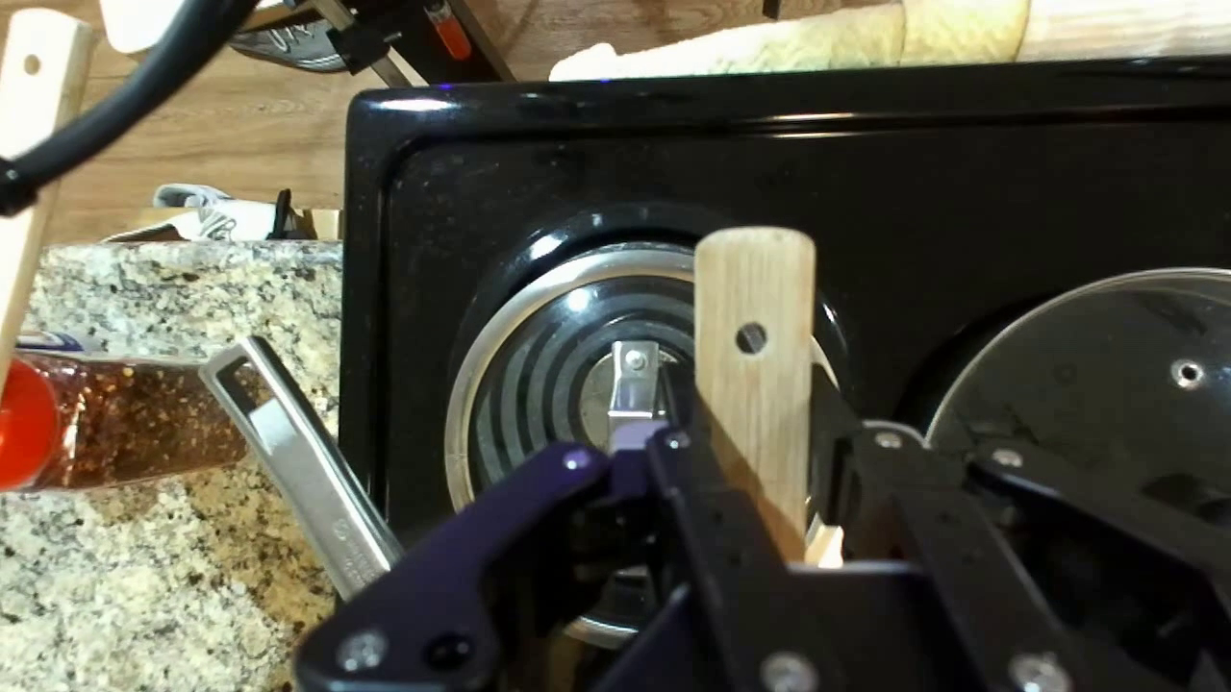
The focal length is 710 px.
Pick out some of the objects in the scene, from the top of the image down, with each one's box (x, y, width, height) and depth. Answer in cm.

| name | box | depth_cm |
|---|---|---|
| yellow towel | [550, 0, 681, 81] | 37.8 |
| black electric stove | [340, 60, 891, 481] | 31.4 |
| glass pot lid | [927, 269, 304, 257] | 26.9 |
| red pepper flakes jar | [0, 350, 246, 141] | 28.3 |

